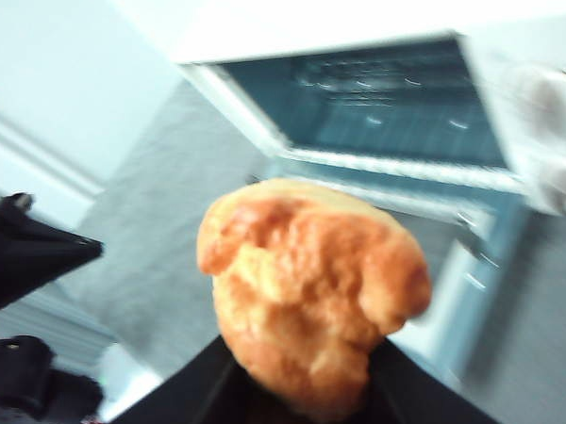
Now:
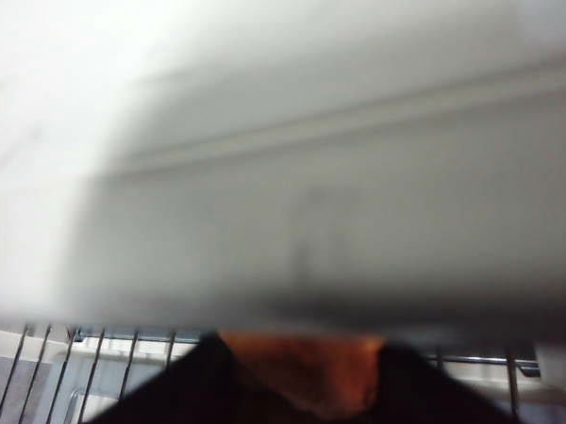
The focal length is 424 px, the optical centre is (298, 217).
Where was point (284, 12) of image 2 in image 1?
out of view
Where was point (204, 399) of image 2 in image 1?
on the gripper
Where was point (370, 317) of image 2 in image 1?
on the gripper
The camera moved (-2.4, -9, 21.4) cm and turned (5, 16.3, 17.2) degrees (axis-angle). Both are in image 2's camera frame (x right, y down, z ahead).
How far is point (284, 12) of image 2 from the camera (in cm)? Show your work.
Match in image 1: out of view, so can't triangulate
Depth by eye ≈ 8.1 cm
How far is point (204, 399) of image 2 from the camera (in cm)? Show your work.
Match in image 1: it moves with the camera, so can't triangulate
Depth by eye ≈ 8.4 cm
